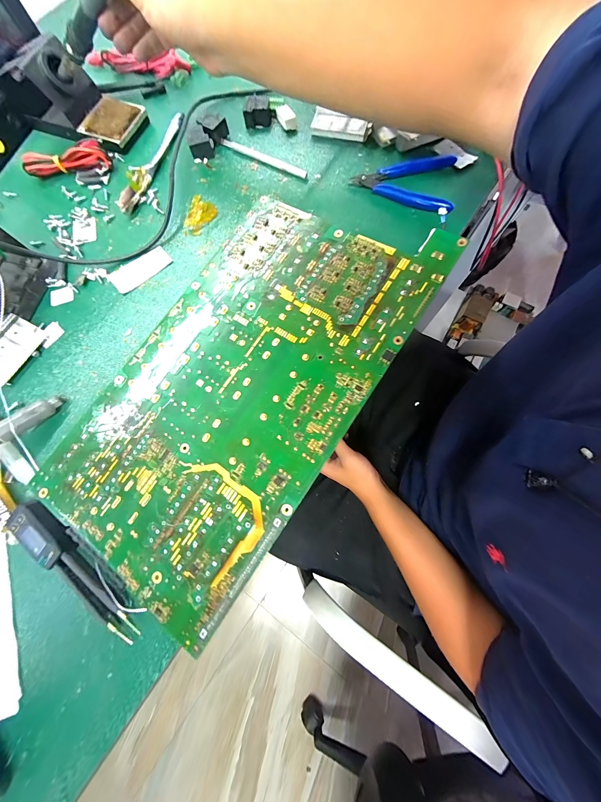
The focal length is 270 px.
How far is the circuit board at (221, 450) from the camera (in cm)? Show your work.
Edges: (445, 231), (171, 636)
Physical size ≈ 40.8 cm
Size in pixels = sqrt((445 - 171)^2 + (636 - 231)^2) = 489 px
Distance = focal length * physical size / size in pixels = 270 * 40.8 / 489 = 22.5 cm
